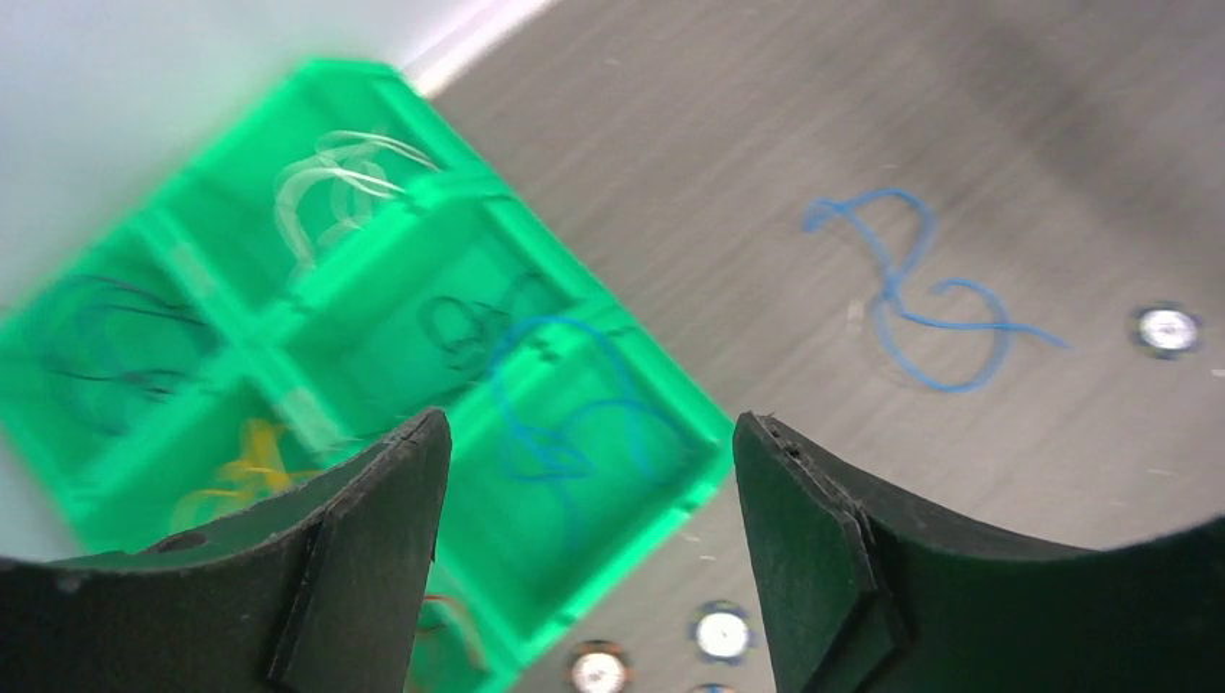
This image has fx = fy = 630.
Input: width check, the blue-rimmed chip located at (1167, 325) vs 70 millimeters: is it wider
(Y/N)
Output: N
